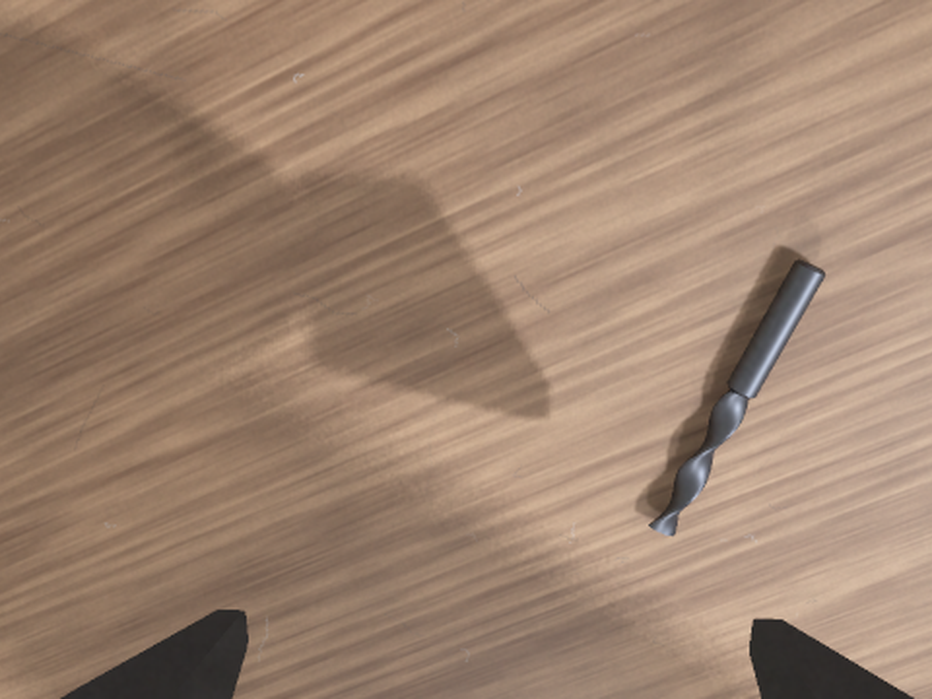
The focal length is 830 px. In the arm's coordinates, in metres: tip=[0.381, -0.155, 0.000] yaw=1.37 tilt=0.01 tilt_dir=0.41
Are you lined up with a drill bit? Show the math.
Drill bit: pixel (744, 385)
Going straight down, the gripper lands at: (498, 493)
Error right in the image ≈ 0.049 m
Error up in the image ≈ 0.028 m
Image right, in the arm's axes = (cos(yaw), sin(yaw)) = (cos(1.37), sin(1.37)) = (0.199, 0.980)
Image up, in the arm's axes = (-sin(yaw), cos(yaw)) = (-0.980, 0.199)
Move = error right × image right + error up × image up = 0.049 × (0.199, 0.980) + 0.028 × (-0.980, 0.199) = (-0.018, 0.054) m
Target = tip + move = (0.381, -0.155) + (-0.018, 0.054) = (0.363, -0.101) m
Length of the move = √((-0.018)² + 0.054²) = 0.057 m
Lined up (within 0.02 m)? 0.057 ≥ 0.02, so no
